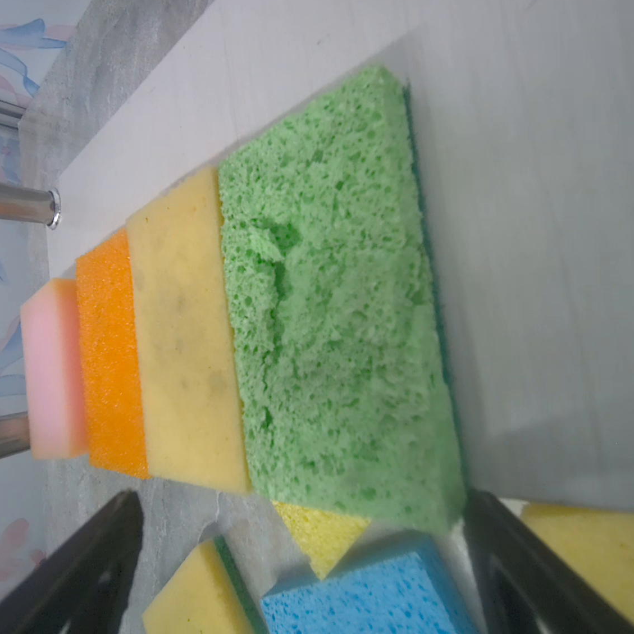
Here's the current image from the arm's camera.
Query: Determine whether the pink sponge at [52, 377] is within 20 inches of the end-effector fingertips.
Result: Yes
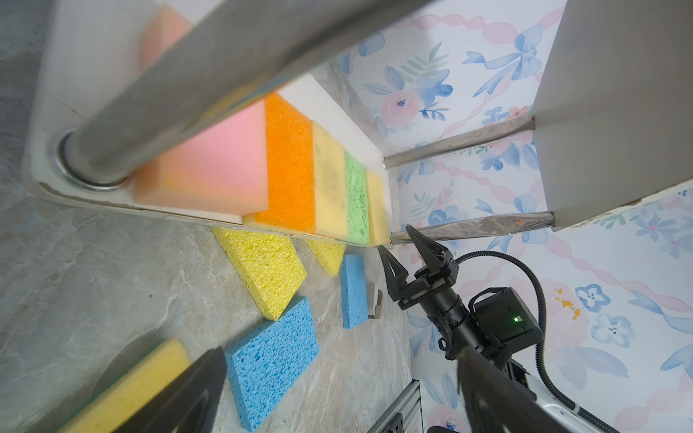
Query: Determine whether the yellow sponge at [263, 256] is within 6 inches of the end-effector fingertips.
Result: No
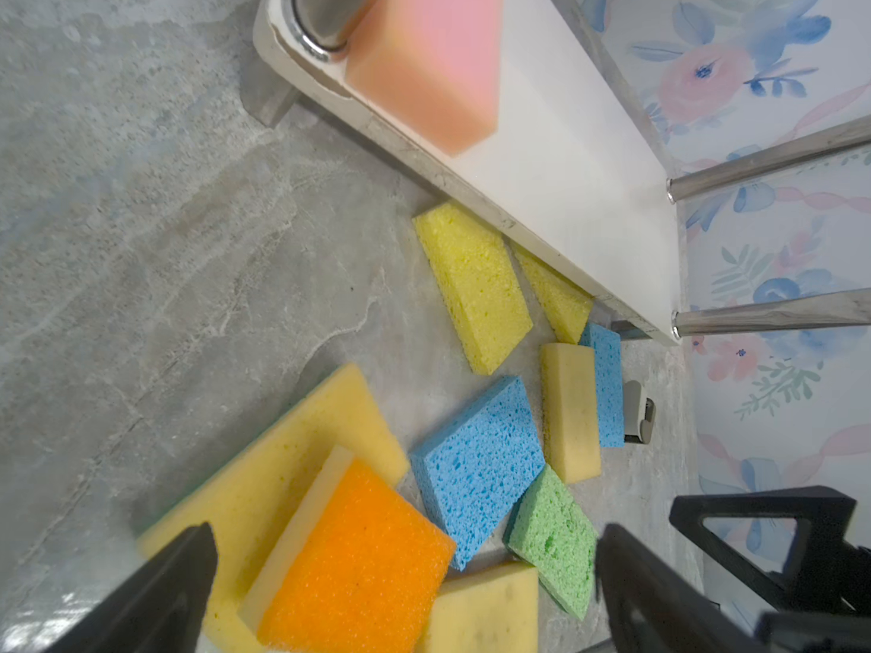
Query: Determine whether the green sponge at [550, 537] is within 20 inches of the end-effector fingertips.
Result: Yes
